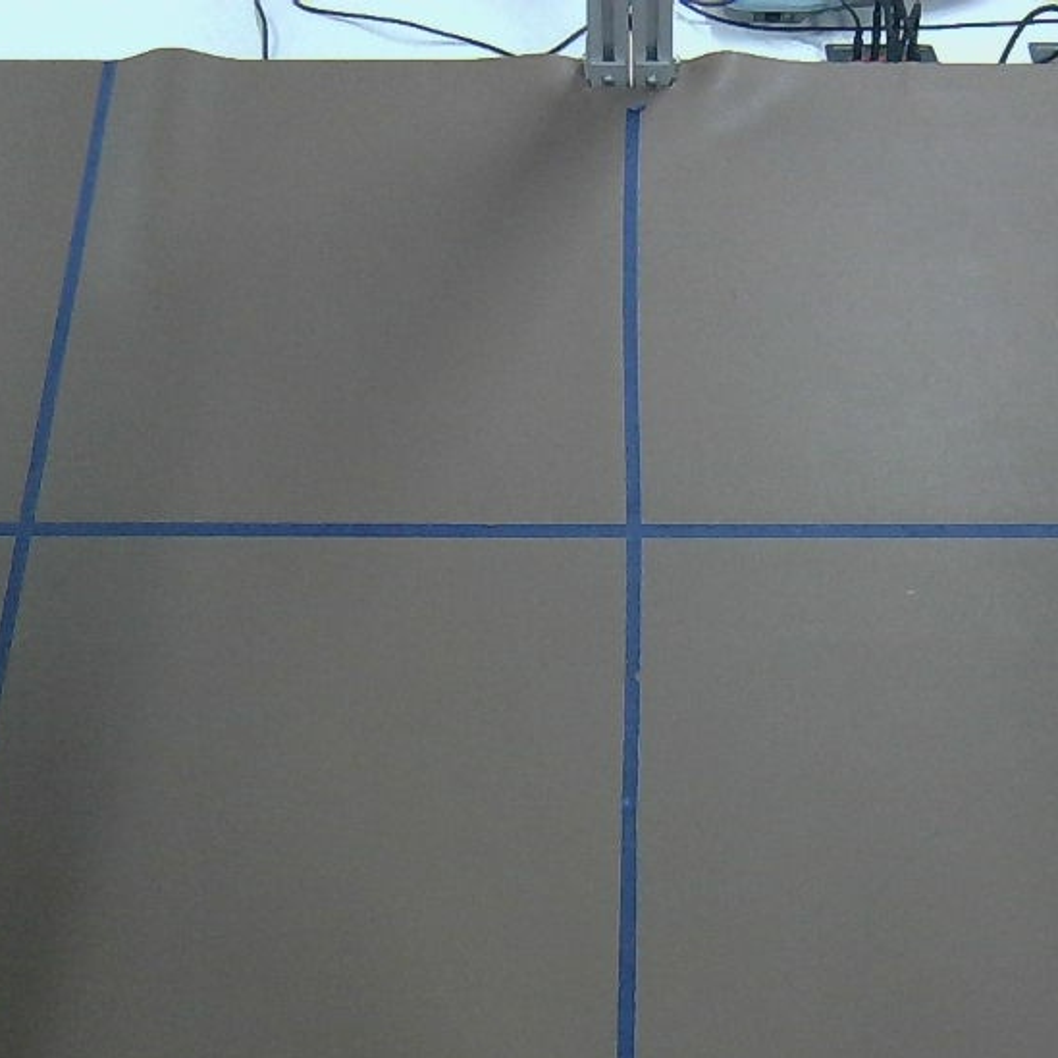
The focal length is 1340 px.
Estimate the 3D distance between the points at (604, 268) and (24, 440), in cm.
42.4
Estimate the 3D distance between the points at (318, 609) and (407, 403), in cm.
16.3
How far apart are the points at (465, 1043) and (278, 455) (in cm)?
42.2
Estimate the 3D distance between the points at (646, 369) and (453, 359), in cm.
13.7
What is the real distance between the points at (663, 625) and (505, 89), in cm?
46.3
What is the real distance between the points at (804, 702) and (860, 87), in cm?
51.2
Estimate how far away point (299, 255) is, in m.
0.98
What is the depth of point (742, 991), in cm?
79.5
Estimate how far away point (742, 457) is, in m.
0.93
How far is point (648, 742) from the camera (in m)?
0.85
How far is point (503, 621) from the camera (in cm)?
87.9
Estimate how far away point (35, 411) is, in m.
0.93
